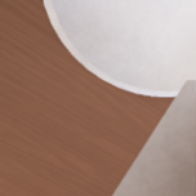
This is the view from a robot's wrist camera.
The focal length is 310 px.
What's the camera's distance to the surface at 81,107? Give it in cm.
18.7

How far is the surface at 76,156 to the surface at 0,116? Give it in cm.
4.9

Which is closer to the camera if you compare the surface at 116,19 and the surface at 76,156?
surface at 116,19

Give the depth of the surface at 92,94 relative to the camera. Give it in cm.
18.0

